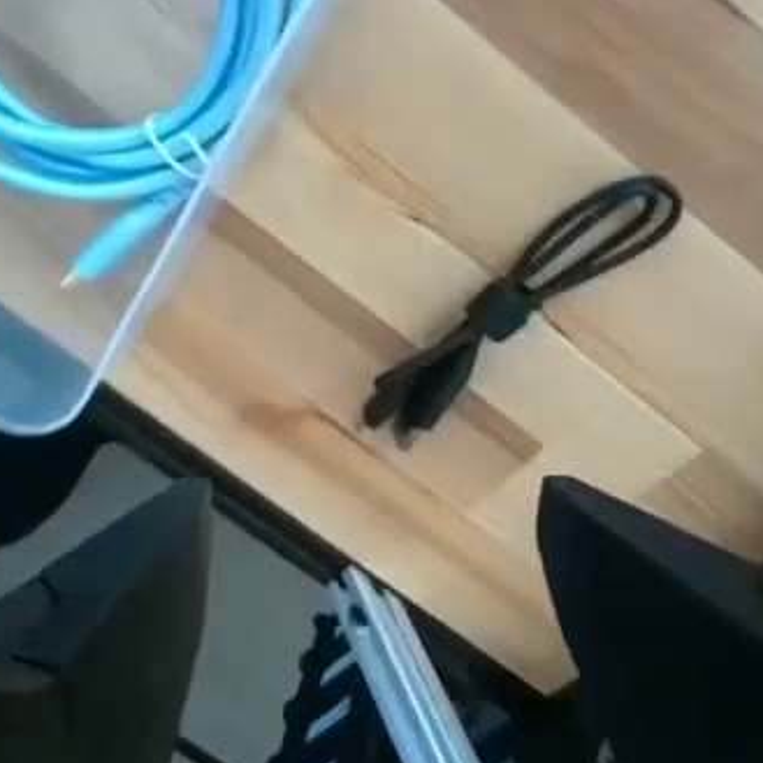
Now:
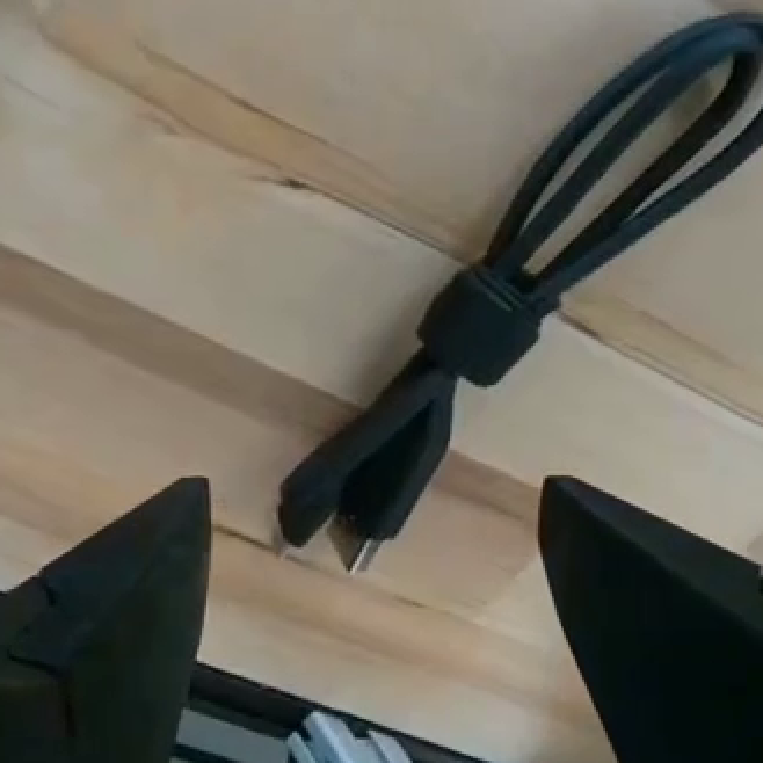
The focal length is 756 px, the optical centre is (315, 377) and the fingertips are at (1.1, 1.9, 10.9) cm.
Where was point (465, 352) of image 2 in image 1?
[488, 322]
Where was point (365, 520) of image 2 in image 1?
[413, 417]
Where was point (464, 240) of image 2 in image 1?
[498, 264]
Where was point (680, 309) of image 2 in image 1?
[609, 325]
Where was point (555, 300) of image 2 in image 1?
[539, 303]
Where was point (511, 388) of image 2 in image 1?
[510, 353]
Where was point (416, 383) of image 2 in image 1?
[458, 336]
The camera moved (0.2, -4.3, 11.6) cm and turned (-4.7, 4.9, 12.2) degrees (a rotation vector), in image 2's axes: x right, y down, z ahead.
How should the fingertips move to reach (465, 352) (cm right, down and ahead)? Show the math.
Match in image 1: (488, 322)
Lens distortion: small
Corrected for the turn = (488, 322) rotated by (4.7, -4.9, -12.2) degrees = (401, 232)
Disparity in y = 232 - 352 = -120 px
Pixels from centre = 232 - 377 = -145 px
Depth = (focal length * move down - pixels from centre * move ahead) / disparity = (756 * (-4.3) - (-145) * 11.6) / (-120) = (-3250.8 - (-1682)) / (-120) = -1568.8 / (-120) = 13.1 cm
Right of the camera = (x - centre x) * depth / focal length = (465 - 315) * 13.1 / 756 = 2.6 cm
Down from the camera = (y - centre y) * depth / focal length = (352 - 377) * 13.1 / 756 = -0.4 cm
From the fingertips = (right, down, depth) - fingertips = (2.6, -0.4, 13.1) - (1.1, 1.9, 10.9) = (1.5, -2.3, 2.2) cm
Between the fingers? no
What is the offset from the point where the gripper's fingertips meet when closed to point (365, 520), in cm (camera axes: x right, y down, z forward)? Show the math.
Match in image 1: (413, 417)
Lens distortion: small
Corrected for the turn = (413, 417) rotated by (4.7, -4.9, -12.2) degrees = (348, 341)
Disparity in y = 341 - 520 = -179 px
Pixels from centre = 341 - 377 = -36 px
Depth = (focal length * move down - pixels from centre * move ahead) / disparity = (756 * (-4.3) - (-36) * 11.6) / (-179) = (-3250.8 - (-417.6)) / (-179) = -2833.2 / (-179) = 15.8 cm
Right of the camera = (x - centre x) * depth / focal length = (365 - 315) * 15.8 / 756 = 1.0 cm
Down from the camera = (y - centre y) * depth / focal length = (520 - 377) * 15.8 / 756 = 3.0 cm
From the fingertips = (right, down, depth) - fingertips = (1.0, 3.0, 15.8) - (1.1, 1.9, 10.9) = (-0.1, 1.1, 4.9) cm
Between the fingers? no
